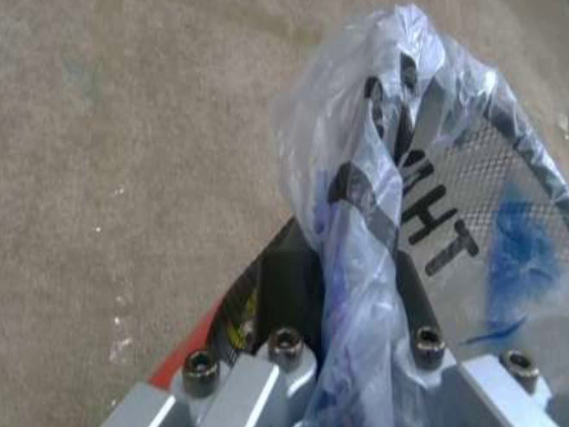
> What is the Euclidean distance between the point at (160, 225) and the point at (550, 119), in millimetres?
1069
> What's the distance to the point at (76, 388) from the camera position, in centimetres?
38.6
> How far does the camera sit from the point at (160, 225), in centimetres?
50.2
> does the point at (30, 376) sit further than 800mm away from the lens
No
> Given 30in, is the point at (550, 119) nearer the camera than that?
No
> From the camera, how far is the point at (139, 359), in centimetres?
42.0
